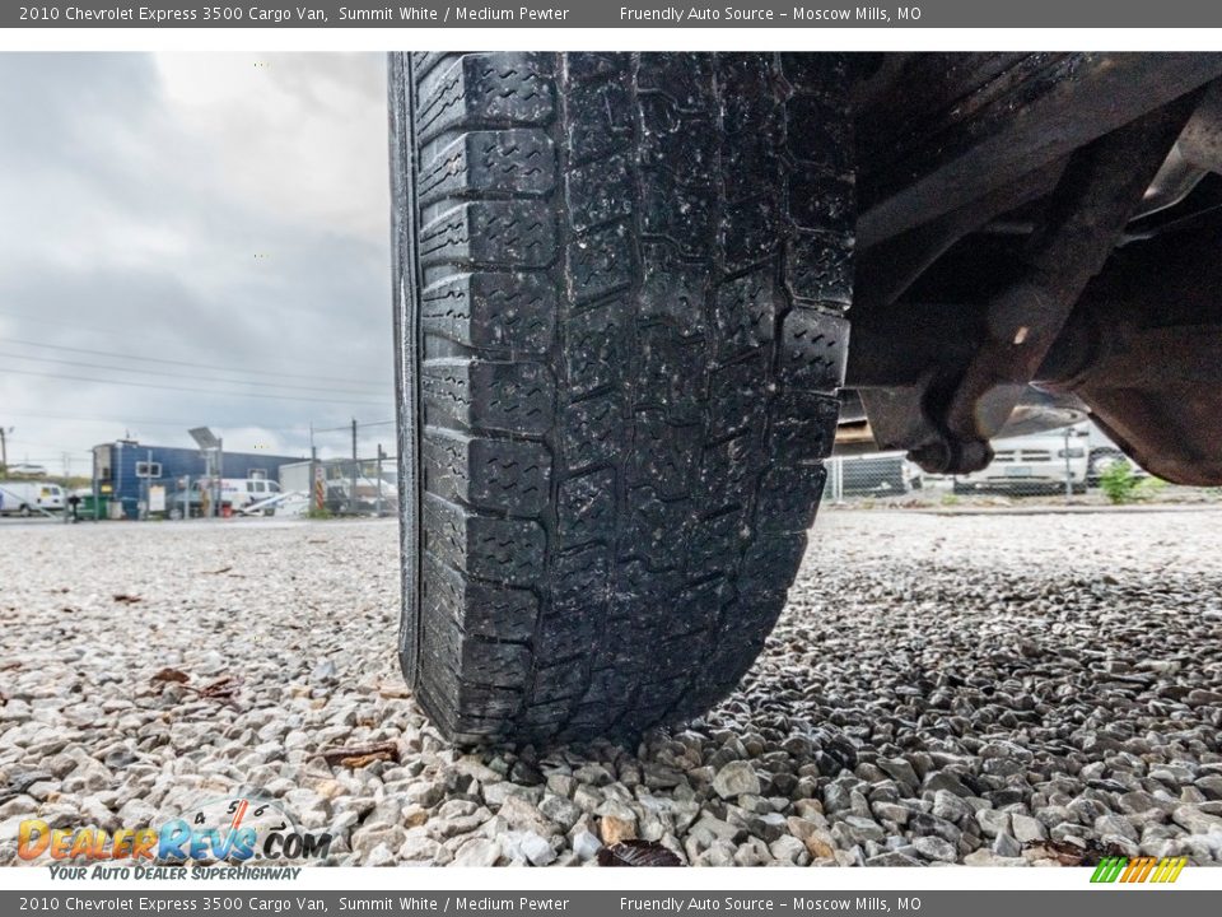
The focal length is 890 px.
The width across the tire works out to 23 centimetres.
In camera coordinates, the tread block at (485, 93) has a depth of 44 centimetres.
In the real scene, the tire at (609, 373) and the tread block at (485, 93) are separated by 15 centimetres, point to point.
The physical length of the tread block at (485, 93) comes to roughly 7 centimetres.
